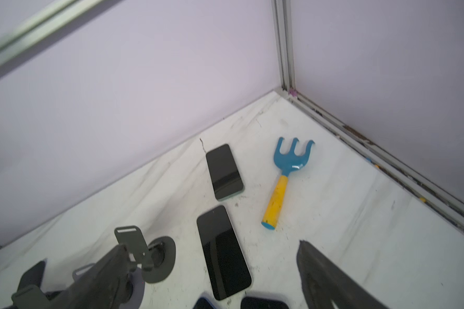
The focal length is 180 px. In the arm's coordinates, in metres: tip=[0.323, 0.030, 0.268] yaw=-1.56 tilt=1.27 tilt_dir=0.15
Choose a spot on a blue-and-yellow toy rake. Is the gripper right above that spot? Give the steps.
Blue-and-yellow toy rake: at (285, 173)
Where the gripper would land: (279, 307)
Gap right in the image ≈ 0.065 m
Gap up in the image ≈ 0.196 m
Image right, in the arm's axes = (cos(yaw), sin(yaw)) = (cos(-1.56), sin(-1.56)) = (0.011, -1.000)
Image up, in the arm's axes = (-sin(yaw), cos(yaw)) = (1.000, 0.011)
Move = gap right × image right + gap up × image up = 0.065 × (0.011, -1.000) + 0.196 × (1.000, 0.011) = (0.197, -0.063) m
Goal = tip + move = (0.323, 0.030) + (0.197, -0.063) = (0.520, -0.033) m
Length of the move = √(0.197² + (-0.063)²) = 0.207 m
Lined up (within 0.02 m)? 0.207 ≥ 0.02, so no
